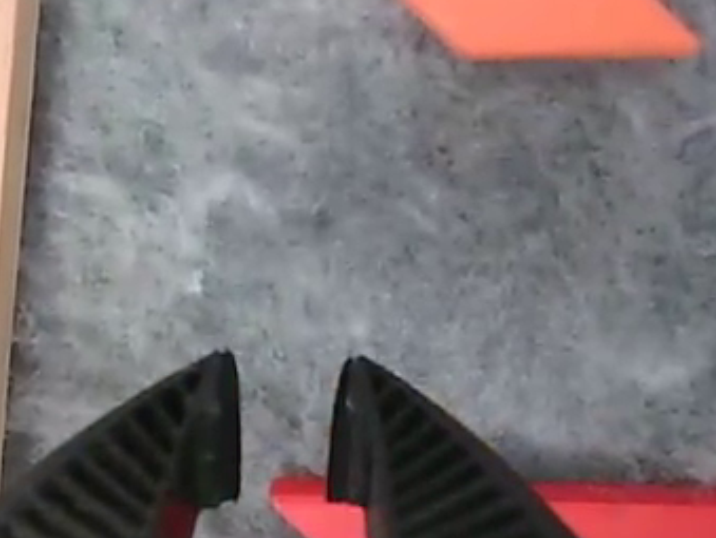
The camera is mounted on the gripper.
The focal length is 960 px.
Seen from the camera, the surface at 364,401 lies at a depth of 11.8 centimetres.
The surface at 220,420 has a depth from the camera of 11.0 centimetres.
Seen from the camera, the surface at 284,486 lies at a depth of 15.6 centimetres.
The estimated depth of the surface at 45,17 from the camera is 15.2 centimetres.
